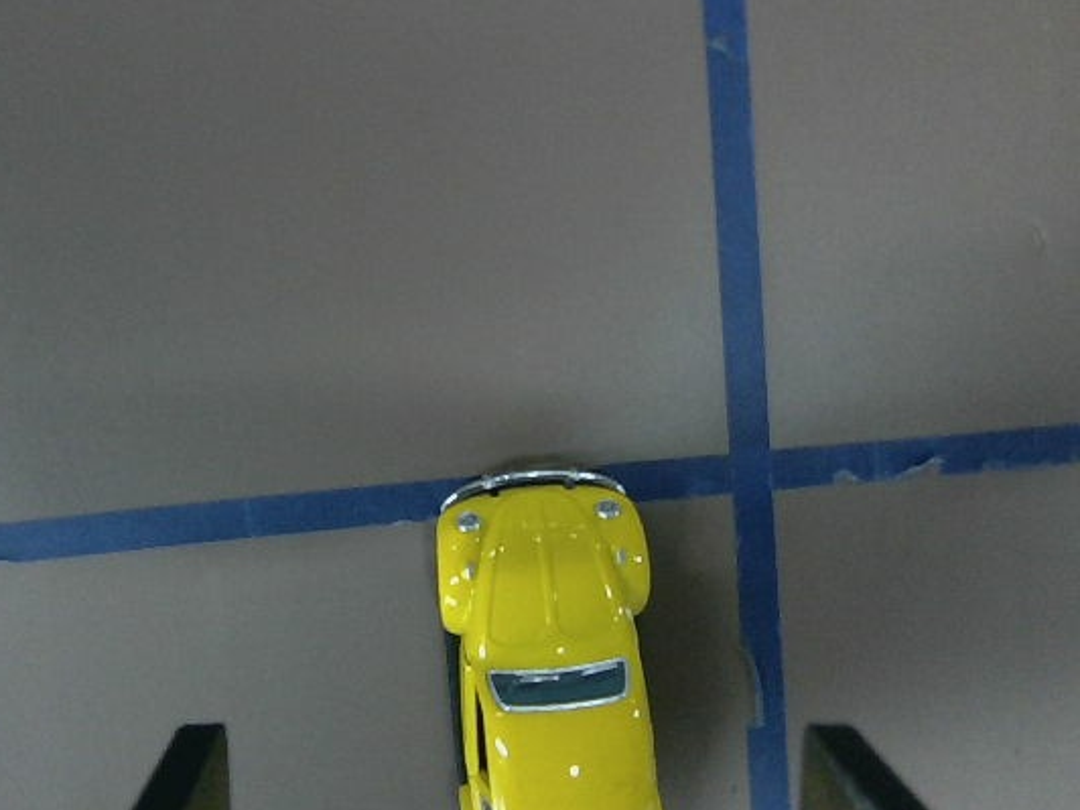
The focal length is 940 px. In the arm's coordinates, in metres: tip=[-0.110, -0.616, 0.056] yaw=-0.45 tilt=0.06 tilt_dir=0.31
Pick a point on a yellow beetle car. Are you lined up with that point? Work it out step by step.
Yellow beetle car: pixel (541, 549)
Where the gripper would land: (493, 686)
Offset right in the picture: about 0.011 m
Offset up in the picture: about 0.025 m
Picture right, in the arm's axes = (cos(yaw), sin(yaw)) = (cos(-0.45), sin(-0.45)) = (0.900, -0.435)
Picture up, in the arm's axes = (-sin(yaw), cos(yaw)) = (0.435, 0.900)
Move = offset right * picture right + offset up * picture up = 0.011 * (0.900, -0.435) + 0.025 * (0.435, 0.900) = (0.021, 0.018) m
New position = tip + move = (-0.110, -0.616) + (0.021, 0.018) = (-0.089, -0.598) m
Distance to move = sqrt(0.021^2 + 0.018^2) = 0.028 m
Lined up (within 0.02 m)? 0.028 >= 0.02, so no
